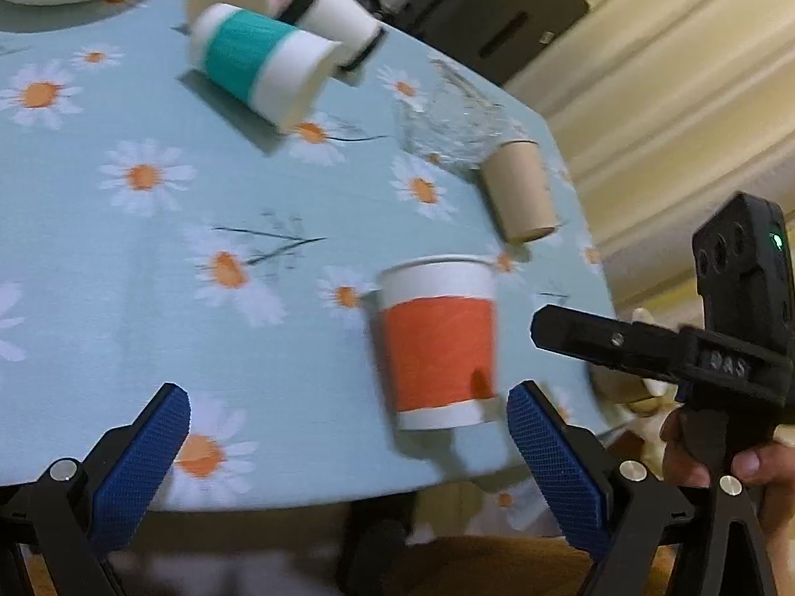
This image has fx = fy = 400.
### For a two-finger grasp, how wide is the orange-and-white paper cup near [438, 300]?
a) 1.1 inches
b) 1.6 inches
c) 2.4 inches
c)

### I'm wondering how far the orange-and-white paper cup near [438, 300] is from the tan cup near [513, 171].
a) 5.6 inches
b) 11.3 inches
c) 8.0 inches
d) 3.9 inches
c)

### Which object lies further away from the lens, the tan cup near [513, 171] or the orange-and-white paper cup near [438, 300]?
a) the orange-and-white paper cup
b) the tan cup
b)

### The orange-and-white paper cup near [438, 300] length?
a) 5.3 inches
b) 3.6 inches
b)

